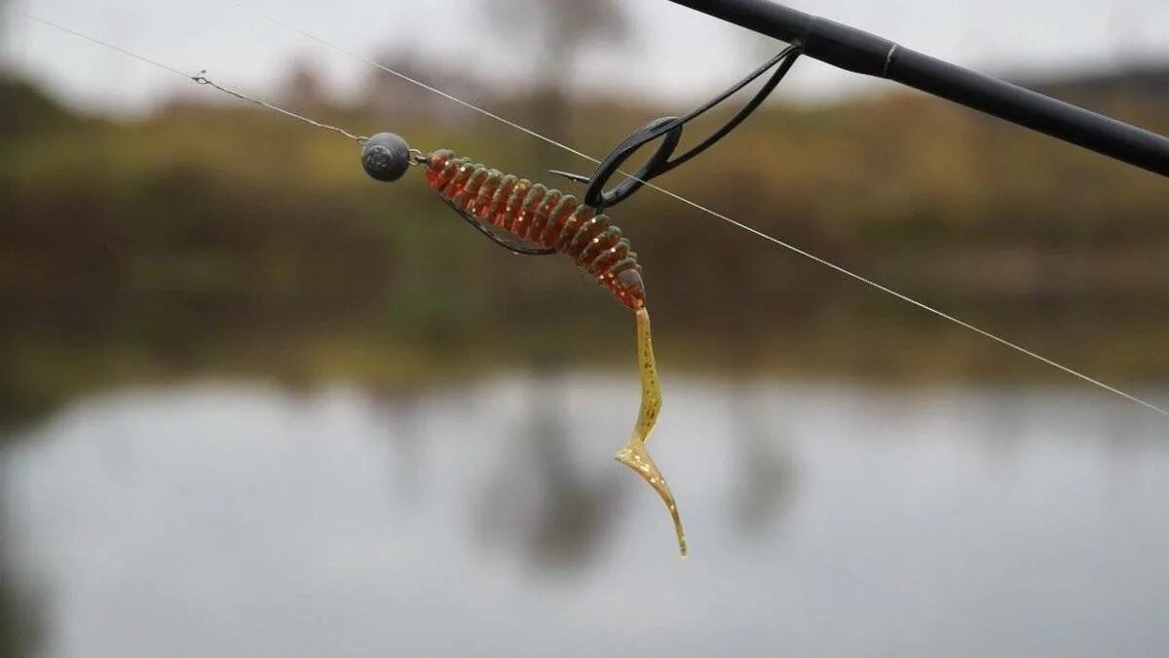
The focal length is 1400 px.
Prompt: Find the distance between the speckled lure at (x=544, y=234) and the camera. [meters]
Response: 0.188 m

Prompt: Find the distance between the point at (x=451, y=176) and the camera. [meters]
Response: 0.190 m

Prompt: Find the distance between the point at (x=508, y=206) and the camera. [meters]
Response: 0.189 m

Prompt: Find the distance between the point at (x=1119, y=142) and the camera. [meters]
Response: 0.162 m

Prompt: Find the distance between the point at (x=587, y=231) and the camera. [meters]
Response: 0.188 m

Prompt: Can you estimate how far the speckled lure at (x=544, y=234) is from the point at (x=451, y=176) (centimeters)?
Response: 1.5 cm

